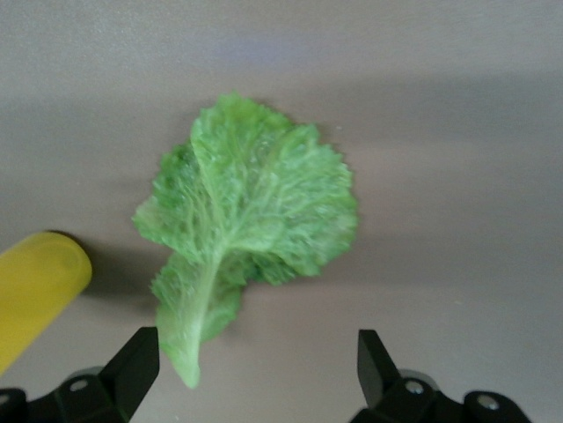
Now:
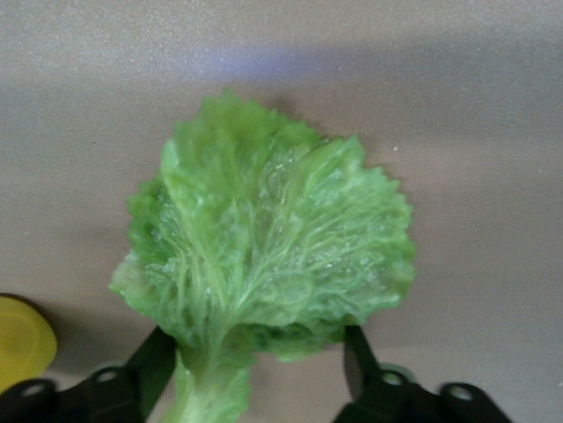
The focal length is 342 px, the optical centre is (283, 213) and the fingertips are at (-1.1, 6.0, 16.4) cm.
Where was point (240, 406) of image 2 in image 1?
[230, 315]
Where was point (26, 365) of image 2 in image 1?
[75, 279]
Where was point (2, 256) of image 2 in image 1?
[57, 200]
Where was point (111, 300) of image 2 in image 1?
[134, 236]
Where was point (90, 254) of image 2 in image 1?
[123, 199]
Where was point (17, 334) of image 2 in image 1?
[68, 257]
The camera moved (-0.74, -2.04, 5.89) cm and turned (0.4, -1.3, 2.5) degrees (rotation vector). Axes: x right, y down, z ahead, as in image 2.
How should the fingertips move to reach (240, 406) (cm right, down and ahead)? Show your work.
In image 1: (230, 315)
Lens distortion: small
With the camera's turn undone = (230, 315) rotated by (-0.4, 1.3, -2.5) degrees = (242, 319)
Shift in y = 319 − 406 = -87 px
Pixels from centre = 319 − 213 = 106 px
Depth = (focal length × move down − pixels from centre × move ahead) ÷ shift = (342 × (-2.04) − 106 × 5.89) ÷ (-87) = (-697.68 − 624.34) ÷ (-87) = -1322.02 ÷ (-87) = 15.2 cm
Right of the camera = (x − centre x) × depth ÷ focal length = (240 − 283) × 15.2 ÷ 342 = -1.9 cm
Down from the camera = (y − centre y) × depth ÷ focal length = (406 − 213) × 15.2 ÷ 342 = 8.6 cm
Offset = (right, down, depth) − fingertips = (-1.9, 8.6, 15.2) − (-1.1, 6.0, 16.4) = (-0.8, 2.6, -1.2) cm
Between the fingers? no
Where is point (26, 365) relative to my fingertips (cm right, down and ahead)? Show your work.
In image 1: (75, 279)
Lens distortion: small
With the camera's turn undone = (75, 279) rotated by (-0.4, 1.3, -2.5) degrees = (88, 289)
Shift in y = 289 − 365 = -76 px
Pixels from centre = 289 − 213 = 76 px
Depth = (focal length × move down − pixels from centre × move ahead) ÷ shift = (342 × (-2.04) − 76 × 5.89) ÷ (-76) = (-697.68 − 447.64) ÷ (-76) = -1145.32 ÷ (-76) = 15.1 cm
Right of the camera ≈ -11.5 cm
Down from the camera ≈ 6.8 cm
Offset = (right, down, depth) − fingertips = (-11.5, 6.8, 15.1) − (-1.1, 6.0, 16.4) = (-10.4, 0.8, -1.3) cm
Between the fingers? no
